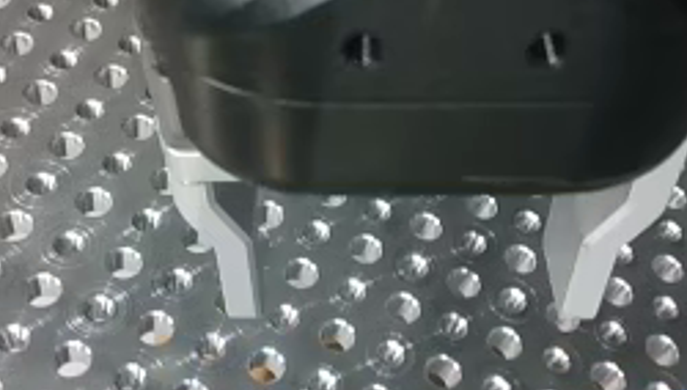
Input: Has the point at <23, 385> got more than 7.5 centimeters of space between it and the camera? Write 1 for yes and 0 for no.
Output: 1
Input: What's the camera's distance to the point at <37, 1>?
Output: around 25.6 centimeters
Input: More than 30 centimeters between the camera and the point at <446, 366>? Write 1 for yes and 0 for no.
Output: 0
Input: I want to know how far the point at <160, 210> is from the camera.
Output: around 22.0 centimeters
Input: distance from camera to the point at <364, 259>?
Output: around 22.4 centimeters
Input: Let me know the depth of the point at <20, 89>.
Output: around 23.5 centimeters
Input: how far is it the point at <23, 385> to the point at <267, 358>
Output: around 5.6 centimeters
